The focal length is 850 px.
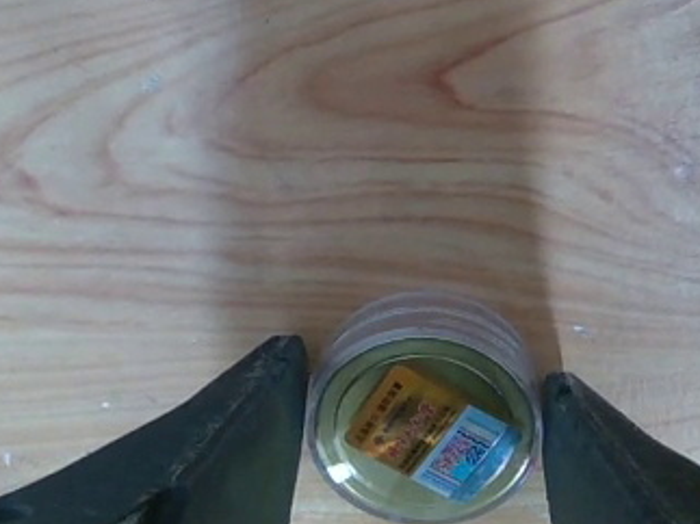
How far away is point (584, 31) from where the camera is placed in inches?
4.91

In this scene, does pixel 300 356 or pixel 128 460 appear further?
pixel 300 356

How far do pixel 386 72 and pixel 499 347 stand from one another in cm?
4.8

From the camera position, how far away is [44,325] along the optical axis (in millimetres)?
157

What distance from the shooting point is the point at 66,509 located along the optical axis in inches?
3.30

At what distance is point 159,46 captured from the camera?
134mm

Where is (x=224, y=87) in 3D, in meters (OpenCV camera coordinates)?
(-0.020, -0.027, 0.135)

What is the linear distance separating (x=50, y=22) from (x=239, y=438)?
0.238 feet

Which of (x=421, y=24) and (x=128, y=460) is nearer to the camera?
(x=128, y=460)

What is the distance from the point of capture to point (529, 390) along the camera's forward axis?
138 millimetres

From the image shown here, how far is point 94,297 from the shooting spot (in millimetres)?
154

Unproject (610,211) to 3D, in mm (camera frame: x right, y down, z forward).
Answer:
(42, -8, 135)

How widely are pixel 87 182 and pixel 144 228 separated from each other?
12 mm

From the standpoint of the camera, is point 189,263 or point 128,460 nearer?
point 128,460

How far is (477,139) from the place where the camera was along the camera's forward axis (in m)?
0.133

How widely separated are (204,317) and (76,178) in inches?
1.25

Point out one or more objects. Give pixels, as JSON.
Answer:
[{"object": "round clear lid", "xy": [423, 436]}]

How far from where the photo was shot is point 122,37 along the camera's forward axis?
0.441 ft
